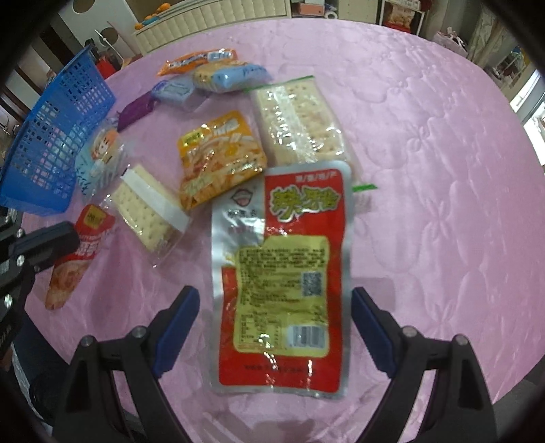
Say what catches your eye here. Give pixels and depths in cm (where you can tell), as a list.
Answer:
- blue mesh basket [58,142]
- long red-and-silver pouch [283,272]: 11.8 cm

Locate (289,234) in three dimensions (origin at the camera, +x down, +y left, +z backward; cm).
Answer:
(0.2, -0.9, -12.3)

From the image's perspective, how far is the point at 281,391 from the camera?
101 mm

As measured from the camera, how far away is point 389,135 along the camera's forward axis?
13.6 cm

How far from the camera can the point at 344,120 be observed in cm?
14.4

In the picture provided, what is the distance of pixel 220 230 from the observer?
13.2cm

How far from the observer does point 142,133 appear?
0.176 meters

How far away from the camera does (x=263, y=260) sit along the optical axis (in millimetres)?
122

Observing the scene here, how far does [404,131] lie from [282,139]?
105 millimetres

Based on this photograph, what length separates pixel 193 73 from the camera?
0.147 meters

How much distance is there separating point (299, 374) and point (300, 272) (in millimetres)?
63

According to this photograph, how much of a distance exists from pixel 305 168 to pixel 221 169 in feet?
0.178

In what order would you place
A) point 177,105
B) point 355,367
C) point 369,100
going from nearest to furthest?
point 355,367, point 369,100, point 177,105

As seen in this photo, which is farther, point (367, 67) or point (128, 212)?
point (367, 67)

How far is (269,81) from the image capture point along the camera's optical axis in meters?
0.168

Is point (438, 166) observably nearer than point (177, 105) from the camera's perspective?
Yes

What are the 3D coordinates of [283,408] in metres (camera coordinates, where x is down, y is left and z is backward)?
(0.113, -0.006, -0.097)

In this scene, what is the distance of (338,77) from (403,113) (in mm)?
74
